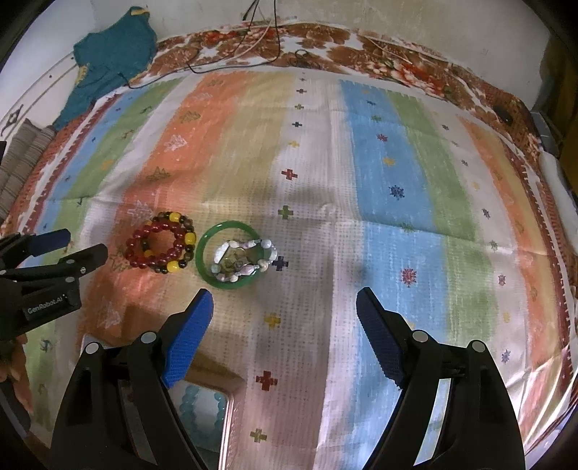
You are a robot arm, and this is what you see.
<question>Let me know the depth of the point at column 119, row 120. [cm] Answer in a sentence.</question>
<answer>From the lens, the point at column 119, row 120 is about 34.3 cm away.</answer>
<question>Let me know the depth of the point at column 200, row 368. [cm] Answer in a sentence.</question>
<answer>From the lens, the point at column 200, row 368 is about 17.1 cm away.</answer>
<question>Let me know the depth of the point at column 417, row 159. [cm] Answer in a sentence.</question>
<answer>From the lens, the point at column 417, row 159 is about 29.6 cm away.</answer>
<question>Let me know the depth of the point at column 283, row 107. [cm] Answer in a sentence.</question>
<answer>From the lens, the point at column 283, row 107 is about 33.6 cm away.</answer>
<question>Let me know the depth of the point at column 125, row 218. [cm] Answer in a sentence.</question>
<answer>From the lens, the point at column 125, row 218 is about 23.4 cm away.</answer>
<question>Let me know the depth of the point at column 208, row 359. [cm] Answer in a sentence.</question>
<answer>From the lens, the point at column 208, row 359 is about 17.6 cm away.</answer>
